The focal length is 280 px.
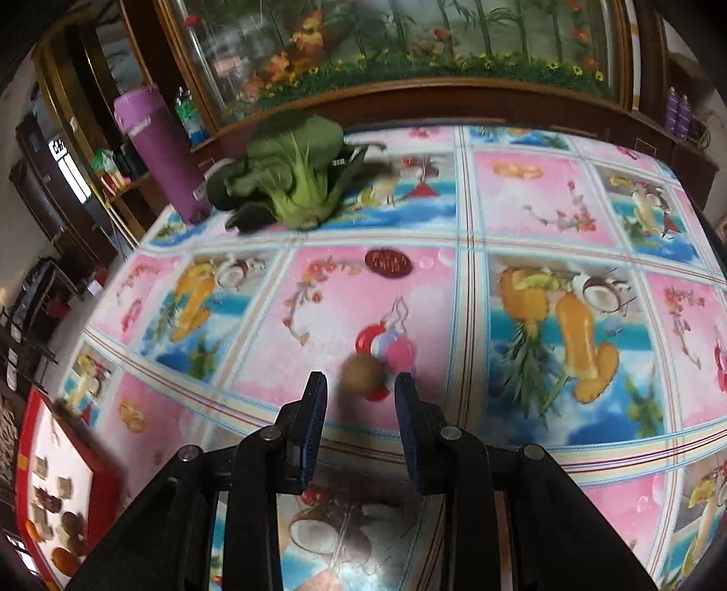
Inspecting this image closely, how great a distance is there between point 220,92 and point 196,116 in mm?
156

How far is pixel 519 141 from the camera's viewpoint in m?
0.237

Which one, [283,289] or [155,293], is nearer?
[283,289]

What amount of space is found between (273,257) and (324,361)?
0.367ft

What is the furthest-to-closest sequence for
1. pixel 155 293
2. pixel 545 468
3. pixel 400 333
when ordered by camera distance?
1. pixel 155 293
2. pixel 400 333
3. pixel 545 468

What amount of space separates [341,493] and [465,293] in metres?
0.128

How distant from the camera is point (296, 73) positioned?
2.558 feet

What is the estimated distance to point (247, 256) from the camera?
0.233 meters

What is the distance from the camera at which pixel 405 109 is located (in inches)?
31.42

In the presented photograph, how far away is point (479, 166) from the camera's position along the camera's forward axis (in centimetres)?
23.2

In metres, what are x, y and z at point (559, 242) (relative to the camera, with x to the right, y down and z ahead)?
(0.146, -0.047, 0.164)

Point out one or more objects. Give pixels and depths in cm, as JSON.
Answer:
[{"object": "table", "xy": [523, 218], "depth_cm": 18.6}, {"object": "upright purple flask", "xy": [159, 155], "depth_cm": 24.2}, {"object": "small round brown fruit", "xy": [362, 374], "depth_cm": 14.3}]

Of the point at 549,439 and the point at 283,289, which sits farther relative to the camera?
the point at 283,289

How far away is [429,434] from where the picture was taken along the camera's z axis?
0.078 m

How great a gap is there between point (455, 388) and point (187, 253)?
0.990 feet

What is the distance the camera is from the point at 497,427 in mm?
110

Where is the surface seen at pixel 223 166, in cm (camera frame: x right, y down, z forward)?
(-10.6, -10.9, 17.9)

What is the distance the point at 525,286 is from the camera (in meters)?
0.150
